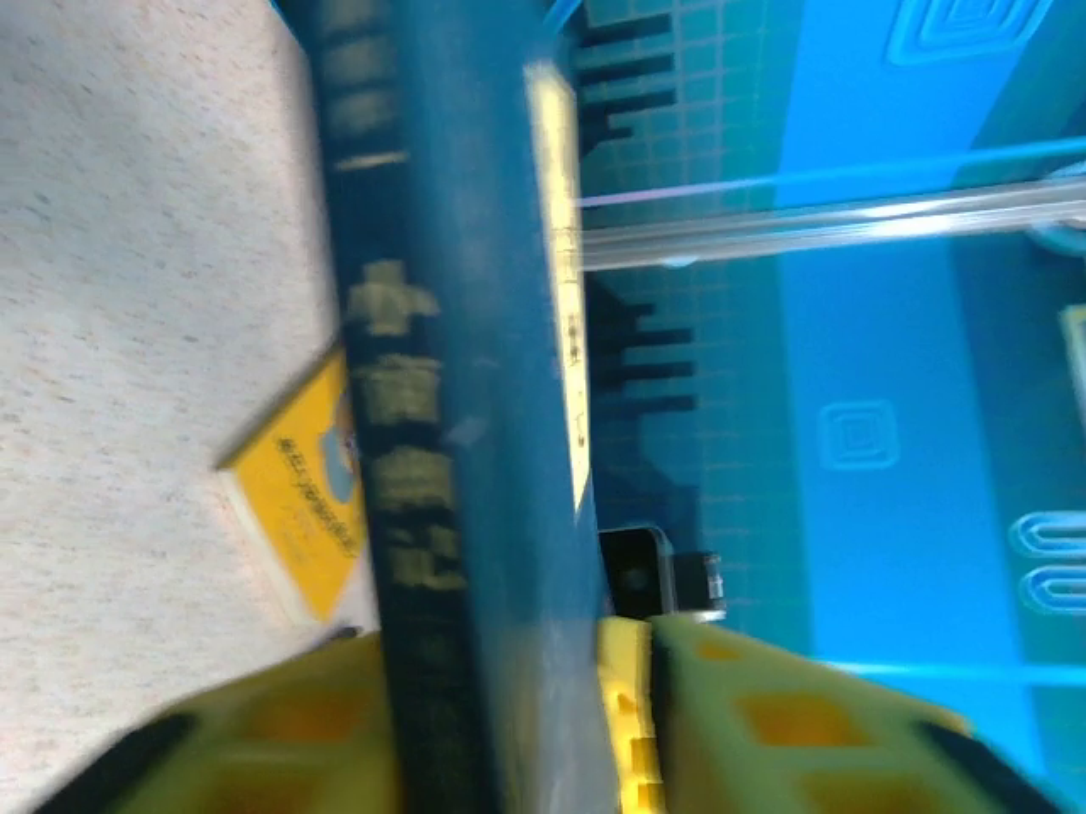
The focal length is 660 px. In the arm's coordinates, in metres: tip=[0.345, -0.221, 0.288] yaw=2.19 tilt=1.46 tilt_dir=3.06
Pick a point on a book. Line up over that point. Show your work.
Book: at (459, 424)
Where the gripper would land: left of the image
Error right in the image: about -0.048 m, ignoring height (the point only appears right of the landing spot because of the viewpoint)
Error up in the image: about 0.015 m
Image right, in the arm's axes = (cos(yaw), sin(yaw)) = (cos(2.19), sin(2.19)) = (-0.580, 0.814)
Image up, in the arm's axes = (-sin(yaw), cos(yaw)) = (-0.814, -0.580)
Move = error right * image right + error up * image up = -0.048 * (-0.580, 0.814) + 0.015 * (-0.814, -0.580) = (0.016, -0.048) m
Target = tip + move = (0.345, -0.221) + (0.016, -0.048) = (0.361, -0.269) m
Distance to move = sqrt(0.016^2 + (-0.048)^2) = 0.051 m
Lined up before the move (within 0.02 m)? 0.051 >= 0.02, so no
